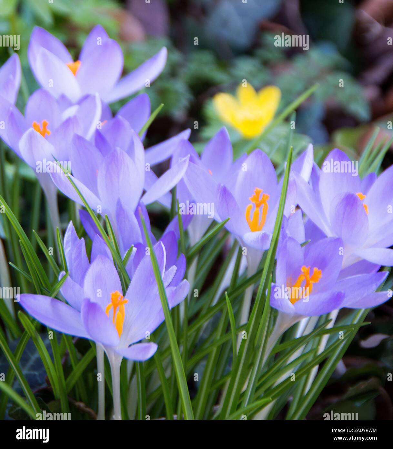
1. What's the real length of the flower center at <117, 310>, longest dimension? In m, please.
About 0.018 meters.
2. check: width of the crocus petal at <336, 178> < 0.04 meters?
Yes.
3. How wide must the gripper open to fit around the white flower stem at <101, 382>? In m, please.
About 0.003 meters.
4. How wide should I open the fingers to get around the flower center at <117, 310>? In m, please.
About 0.008 meters.
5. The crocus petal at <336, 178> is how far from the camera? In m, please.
About 0.320 meters.
